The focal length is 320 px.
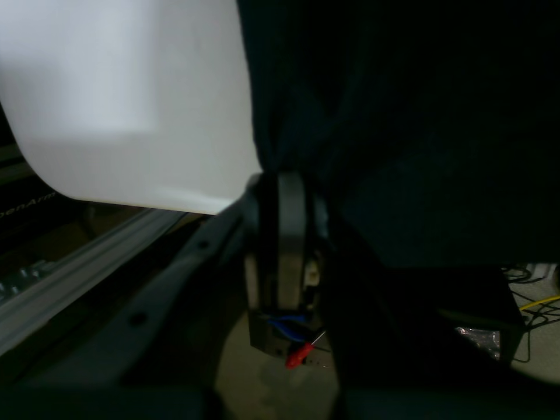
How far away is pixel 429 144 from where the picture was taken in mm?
156

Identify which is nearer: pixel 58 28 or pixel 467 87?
pixel 467 87

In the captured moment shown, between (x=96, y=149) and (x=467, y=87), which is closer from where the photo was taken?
(x=467, y=87)

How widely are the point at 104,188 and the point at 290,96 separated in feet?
0.599

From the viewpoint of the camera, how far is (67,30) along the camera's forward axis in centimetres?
19.9

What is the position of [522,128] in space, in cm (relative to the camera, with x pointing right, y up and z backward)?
(11.2, 3.8, -14.5)

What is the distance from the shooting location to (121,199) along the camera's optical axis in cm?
26.0

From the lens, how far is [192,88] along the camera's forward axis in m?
0.194

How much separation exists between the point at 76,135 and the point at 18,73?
5.8 cm

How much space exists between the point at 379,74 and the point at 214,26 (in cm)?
9.2

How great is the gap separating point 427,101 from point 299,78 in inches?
2.52

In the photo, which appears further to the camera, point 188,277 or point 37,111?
point 37,111

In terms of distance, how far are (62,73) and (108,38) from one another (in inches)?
2.09

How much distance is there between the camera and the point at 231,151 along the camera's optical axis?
20.7 cm

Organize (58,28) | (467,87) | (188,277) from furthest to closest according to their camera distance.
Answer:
(58,28)
(467,87)
(188,277)

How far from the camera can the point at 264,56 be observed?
16.5 cm

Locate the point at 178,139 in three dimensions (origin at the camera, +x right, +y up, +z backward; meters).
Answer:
(-0.068, 0.048, -0.215)

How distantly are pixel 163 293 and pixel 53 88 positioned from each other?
23.5 cm

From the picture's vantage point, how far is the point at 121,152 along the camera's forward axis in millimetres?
236

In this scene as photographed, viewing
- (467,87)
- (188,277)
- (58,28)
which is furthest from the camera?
(58,28)

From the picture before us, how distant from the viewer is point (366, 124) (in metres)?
0.158

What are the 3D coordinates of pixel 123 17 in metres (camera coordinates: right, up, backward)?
(-0.090, 0.111, -0.182)

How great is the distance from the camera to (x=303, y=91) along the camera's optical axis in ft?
0.542
